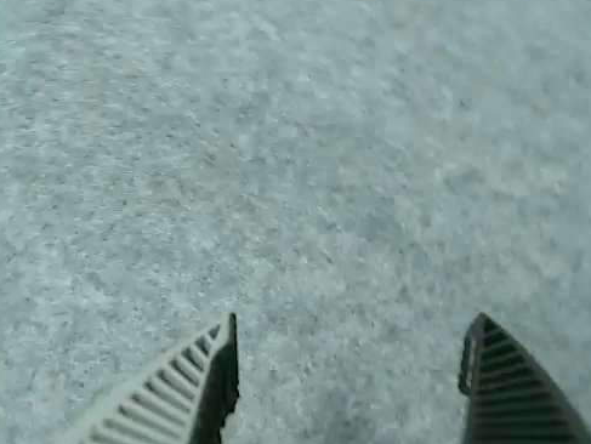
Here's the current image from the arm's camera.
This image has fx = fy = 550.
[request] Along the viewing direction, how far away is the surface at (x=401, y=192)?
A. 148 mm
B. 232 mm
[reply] B. 232 mm
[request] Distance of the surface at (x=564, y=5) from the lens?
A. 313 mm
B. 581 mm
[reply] A. 313 mm
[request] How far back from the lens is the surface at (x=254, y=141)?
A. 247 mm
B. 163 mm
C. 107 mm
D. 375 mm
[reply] A. 247 mm
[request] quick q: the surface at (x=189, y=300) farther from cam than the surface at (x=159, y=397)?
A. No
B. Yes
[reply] B. Yes
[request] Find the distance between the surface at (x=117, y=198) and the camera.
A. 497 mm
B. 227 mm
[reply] B. 227 mm
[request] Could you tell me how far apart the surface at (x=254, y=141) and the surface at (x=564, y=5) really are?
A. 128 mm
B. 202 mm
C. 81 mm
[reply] B. 202 mm
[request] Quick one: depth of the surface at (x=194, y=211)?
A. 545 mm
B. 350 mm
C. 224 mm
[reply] C. 224 mm
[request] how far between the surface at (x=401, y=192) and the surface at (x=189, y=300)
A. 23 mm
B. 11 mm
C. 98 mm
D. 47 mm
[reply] C. 98 mm
